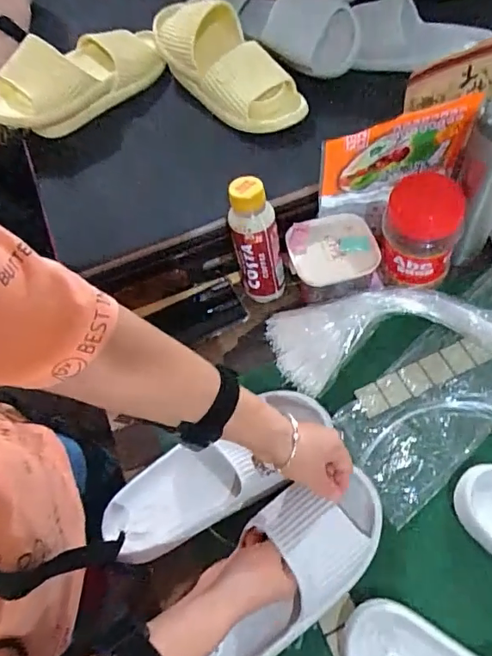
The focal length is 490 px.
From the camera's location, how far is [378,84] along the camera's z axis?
2.359ft

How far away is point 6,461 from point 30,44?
0.57 meters

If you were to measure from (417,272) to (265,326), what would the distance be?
20.3 cm

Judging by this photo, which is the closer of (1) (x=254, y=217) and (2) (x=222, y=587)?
(2) (x=222, y=587)

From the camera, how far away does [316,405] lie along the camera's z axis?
56.7 centimetres

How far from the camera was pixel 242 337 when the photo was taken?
65.1 cm

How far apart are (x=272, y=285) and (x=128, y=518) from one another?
0.32 m

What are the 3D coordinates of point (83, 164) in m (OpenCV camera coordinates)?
(-0.225, -0.227, 0.709)

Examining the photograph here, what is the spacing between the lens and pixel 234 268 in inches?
27.51

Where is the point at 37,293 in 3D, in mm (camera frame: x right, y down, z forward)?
(-118, -19, 290)

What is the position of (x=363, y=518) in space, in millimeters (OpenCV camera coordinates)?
(118, 191, 480)

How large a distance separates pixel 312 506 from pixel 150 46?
70.6 centimetres

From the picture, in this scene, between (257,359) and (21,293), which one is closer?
(21,293)

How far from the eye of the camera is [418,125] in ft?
1.70

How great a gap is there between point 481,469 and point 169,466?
34.0 centimetres

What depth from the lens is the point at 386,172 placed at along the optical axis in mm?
585

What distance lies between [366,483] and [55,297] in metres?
0.37

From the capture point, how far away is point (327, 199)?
62.1 cm

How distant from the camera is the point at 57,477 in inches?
19.01

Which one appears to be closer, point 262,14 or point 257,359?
point 257,359

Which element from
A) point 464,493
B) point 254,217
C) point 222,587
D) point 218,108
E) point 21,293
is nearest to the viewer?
point 21,293

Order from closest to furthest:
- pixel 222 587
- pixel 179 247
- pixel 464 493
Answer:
1. pixel 222 587
2. pixel 464 493
3. pixel 179 247

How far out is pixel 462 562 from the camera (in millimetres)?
485
